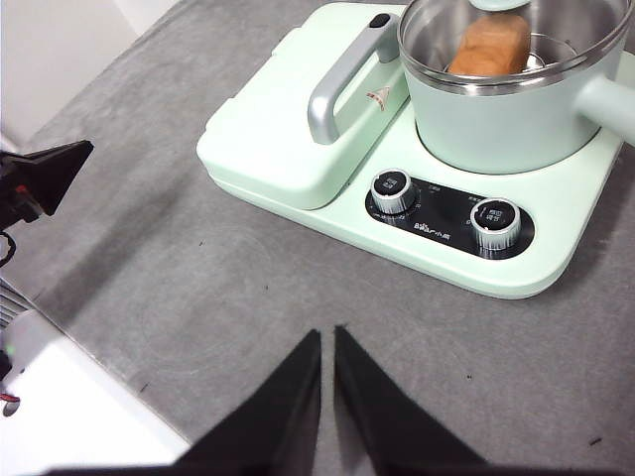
Please tell me the depth of point (x=336, y=187) as seen from the camera. Answer: 39.0 cm
Depth ordering question: the small steamer at (x=515, y=99) in front of the desk at (x=197, y=288) relative to the camera? Answer yes or no. Answer: yes
Checking: how far is point (x=167, y=160) from my camera right now? Answer: 61.0 cm
Figure out whether point (x=96, y=133) or point (x=346, y=59) is nearer the camera. Answer: point (x=346, y=59)
What depth would a depth sensor at the camera report for point (x=335, y=200)? Answer: 39.4 cm
For this image, determine the depth of point (x=321, y=101). Answer: 36.9 cm
From where this photo was taken, how far away is point (x=289, y=345)? Answer: 39.2 cm
How far would I have to move to get from the desk at (x=197, y=288) to point (x=346, y=59) in a straight line? Answer: 26.7 cm
